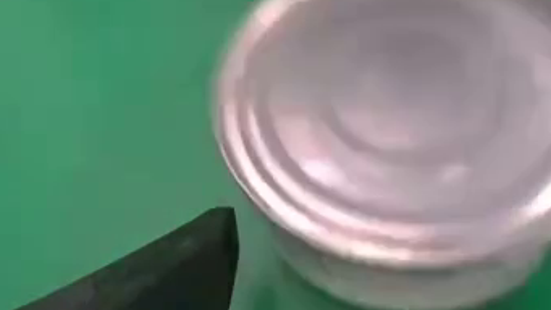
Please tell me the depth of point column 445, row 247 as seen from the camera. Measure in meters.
0.09
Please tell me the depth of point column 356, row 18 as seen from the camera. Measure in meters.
0.11
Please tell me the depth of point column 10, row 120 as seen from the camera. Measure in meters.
0.17
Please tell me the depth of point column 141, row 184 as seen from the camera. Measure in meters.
0.15
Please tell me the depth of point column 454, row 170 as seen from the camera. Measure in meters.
0.09
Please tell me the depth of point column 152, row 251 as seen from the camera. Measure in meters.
0.09
